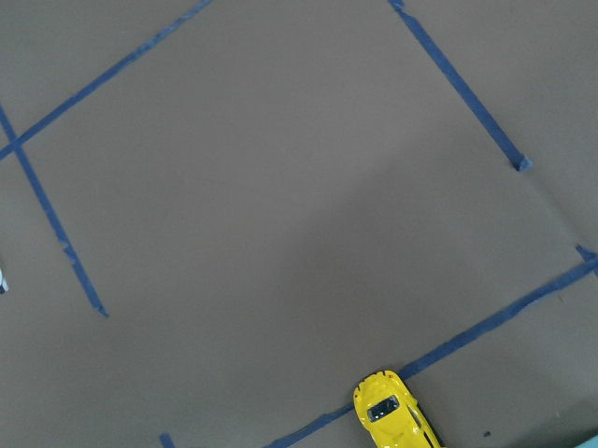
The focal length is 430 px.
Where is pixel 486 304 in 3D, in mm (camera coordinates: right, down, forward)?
(154, 68, 358)

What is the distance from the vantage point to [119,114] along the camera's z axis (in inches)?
17.19

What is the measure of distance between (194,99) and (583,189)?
354 millimetres

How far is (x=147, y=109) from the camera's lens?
431 millimetres

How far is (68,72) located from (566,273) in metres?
0.51

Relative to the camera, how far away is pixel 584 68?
0.36m

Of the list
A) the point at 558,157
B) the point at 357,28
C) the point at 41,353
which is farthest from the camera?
the point at 41,353

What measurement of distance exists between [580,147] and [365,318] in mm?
227

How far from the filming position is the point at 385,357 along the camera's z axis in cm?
36.8

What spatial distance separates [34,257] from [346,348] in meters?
0.33

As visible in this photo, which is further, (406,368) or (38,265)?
(38,265)

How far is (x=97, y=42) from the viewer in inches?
17.68

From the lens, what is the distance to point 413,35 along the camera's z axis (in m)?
0.39

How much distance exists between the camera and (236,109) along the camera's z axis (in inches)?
16.27

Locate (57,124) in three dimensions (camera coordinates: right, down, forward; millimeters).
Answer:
(-253, -102, 450)

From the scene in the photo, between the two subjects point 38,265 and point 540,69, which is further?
point 38,265

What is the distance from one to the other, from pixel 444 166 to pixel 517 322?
0.14 meters

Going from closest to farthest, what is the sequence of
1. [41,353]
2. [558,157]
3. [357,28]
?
[558,157] → [357,28] → [41,353]

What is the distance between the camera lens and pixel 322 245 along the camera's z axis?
1.271ft

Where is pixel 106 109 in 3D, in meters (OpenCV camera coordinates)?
(-0.198, -0.115, 0.440)

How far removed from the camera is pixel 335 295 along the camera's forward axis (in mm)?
381

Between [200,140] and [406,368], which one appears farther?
[200,140]

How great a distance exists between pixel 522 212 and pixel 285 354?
0.24 metres
